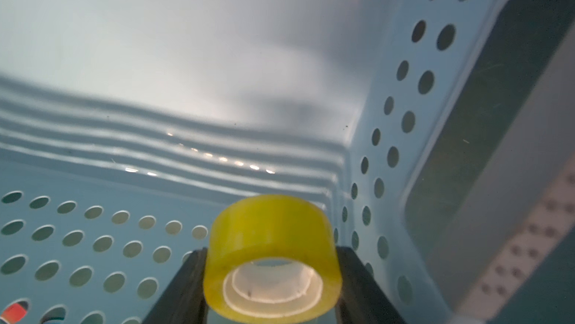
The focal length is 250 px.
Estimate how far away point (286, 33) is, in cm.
11.7
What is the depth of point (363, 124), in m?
0.129
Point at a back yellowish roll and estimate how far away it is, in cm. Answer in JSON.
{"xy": [280, 290], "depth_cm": 9.2}
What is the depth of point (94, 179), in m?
0.153
